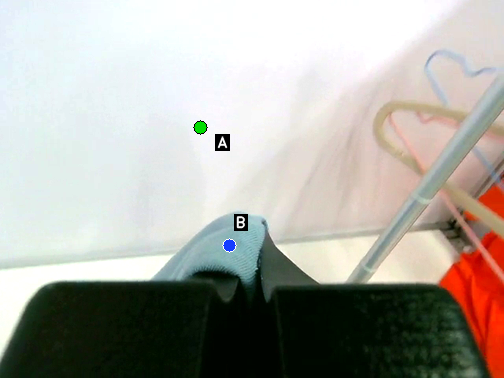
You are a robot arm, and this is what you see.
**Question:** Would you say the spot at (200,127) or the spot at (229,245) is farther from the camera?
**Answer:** When the spot at (200,127) and the spot at (229,245) are compared by camera distance, the farther is the spot at (200,127).

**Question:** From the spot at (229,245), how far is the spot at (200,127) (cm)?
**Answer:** The distance from the spot at (229,245) to the spot at (200,127) is 42.4 centimeters.

